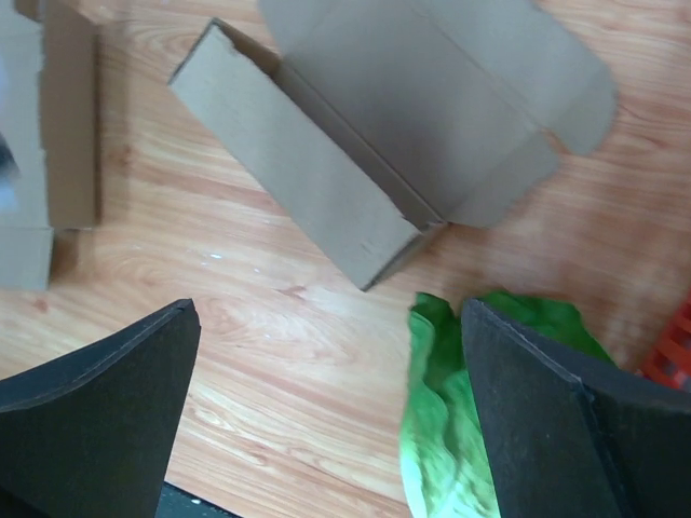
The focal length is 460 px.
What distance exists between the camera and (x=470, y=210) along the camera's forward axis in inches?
12.97

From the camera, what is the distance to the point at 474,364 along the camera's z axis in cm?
13.5

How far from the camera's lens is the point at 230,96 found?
0.882ft

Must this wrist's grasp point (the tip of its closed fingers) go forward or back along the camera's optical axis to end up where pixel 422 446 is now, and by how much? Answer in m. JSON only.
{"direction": "forward", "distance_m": 0.106}

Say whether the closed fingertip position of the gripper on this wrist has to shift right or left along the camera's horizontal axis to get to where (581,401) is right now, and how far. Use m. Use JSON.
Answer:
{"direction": "right", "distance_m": 0.050}

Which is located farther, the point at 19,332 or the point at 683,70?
the point at 19,332

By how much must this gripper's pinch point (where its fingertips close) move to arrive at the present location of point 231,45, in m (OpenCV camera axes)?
(-0.055, -0.142, 0.117)

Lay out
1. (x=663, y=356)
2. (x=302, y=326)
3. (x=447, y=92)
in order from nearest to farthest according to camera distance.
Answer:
(x=663, y=356) < (x=447, y=92) < (x=302, y=326)

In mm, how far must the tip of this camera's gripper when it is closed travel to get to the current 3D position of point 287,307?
224

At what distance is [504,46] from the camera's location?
1.037 ft

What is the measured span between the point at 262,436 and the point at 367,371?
0.108m

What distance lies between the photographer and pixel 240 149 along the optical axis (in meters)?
0.272

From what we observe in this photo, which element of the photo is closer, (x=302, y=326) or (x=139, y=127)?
(x=302, y=326)

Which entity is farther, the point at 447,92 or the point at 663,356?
the point at 447,92

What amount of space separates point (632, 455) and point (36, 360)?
513 millimetres

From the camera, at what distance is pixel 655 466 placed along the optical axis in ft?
0.199

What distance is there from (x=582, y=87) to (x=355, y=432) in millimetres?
293

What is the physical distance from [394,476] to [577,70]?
0.316 meters

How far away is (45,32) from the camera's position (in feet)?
1.086

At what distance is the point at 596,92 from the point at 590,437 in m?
0.294

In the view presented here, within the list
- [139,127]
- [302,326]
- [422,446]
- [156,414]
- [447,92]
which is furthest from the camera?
[139,127]

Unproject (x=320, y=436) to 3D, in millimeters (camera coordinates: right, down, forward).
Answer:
(-20, 142, 369)

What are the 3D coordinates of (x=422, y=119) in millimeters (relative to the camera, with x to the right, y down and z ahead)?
(55, -100, 333)

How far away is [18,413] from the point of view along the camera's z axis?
0.064 m

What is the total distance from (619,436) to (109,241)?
16.78 inches

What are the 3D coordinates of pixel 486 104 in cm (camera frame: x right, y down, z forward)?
(9.7, -10.7, 32.2)

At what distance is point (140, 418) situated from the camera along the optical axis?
0.104 m
